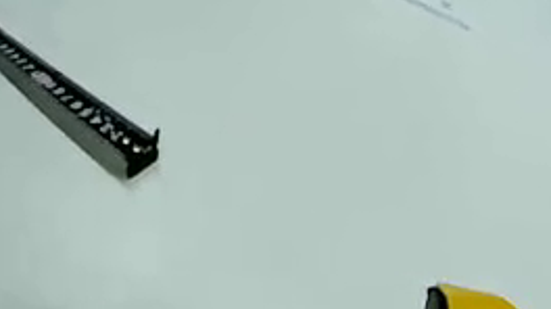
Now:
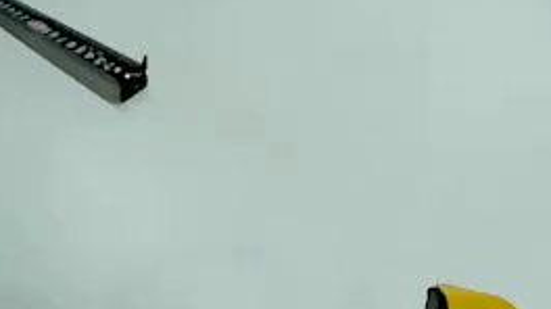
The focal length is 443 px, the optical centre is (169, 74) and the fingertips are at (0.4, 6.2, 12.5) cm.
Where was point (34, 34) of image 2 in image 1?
[37, 87]
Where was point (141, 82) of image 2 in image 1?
[150, 157]
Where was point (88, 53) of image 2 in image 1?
[95, 117]
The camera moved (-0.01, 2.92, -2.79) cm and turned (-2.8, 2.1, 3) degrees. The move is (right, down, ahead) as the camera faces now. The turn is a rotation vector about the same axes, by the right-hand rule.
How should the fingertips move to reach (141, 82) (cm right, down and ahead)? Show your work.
Same point in image 1: (150, 157)
Lens distortion: small
Corrected for the turn = (150, 157) rotated by (2.8, -2.1, -3) degrees = (138, 136)
Parallax in y = 136 − 82 = 54 px
Pixels from centre = 136 − 74 = 62 px
Depth = (focal length × move down − pixels from centre × move ahead) / parallax = (443 × 2.92 − 62 × (-2.79)) / 54 = (1293.56 − (-172.98)) / 54 = 1466.54 / 54 = 27.2 cm
Right of the camera = (x − centre x) × depth / focal length = (141 − 169) × 27.2 / 443 = -1.7 cm
Down from the camera = (y − centre y) × depth / focal length = (82 − 74) × 27.2 / 443 = 0.5 cm
Offset = (right, down, depth) − fingertips = (-1.7, 0.5, 27.2) − (0.4, 6.2, 12.5) = (-2.1, -5.7, 14.7) cm
Between the fingers? no
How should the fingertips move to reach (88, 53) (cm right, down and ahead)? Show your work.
Same point in image 1: (95, 117)
Lens distortion: small
Corrected for the turn = (95, 117) rotated by (2.8, -2.1, -3) degrees = (80, 100)
Parallax in y = 100 − 53 = 47 px
Pixels from centre = 100 − 74 = 26 px
Depth = (focal length × move down − pixels from centre × move ahead) / parallax = (443 × 2.92 − 26 × (-2.79)) / 47 = (1293.56 − (-72.54)) / 47 = 1366.1 / 47 = 29.1 cm
Right of the camera = (x − centre x) × depth / focal length = (88 − 169) × 29.1 / 443 = -5.3 cm
Down from the camera = (y − centre y) × depth / focal length = (53 − 74) × 29.1 / 443 = -1.4 cm
Offset = (right, down, depth) − fingertips = (-5.3, -1.4, 29.1) − (0.4, 6.2, 12.5) = (-5.7, -7.6, 16.6) cm
Between the fingers? no
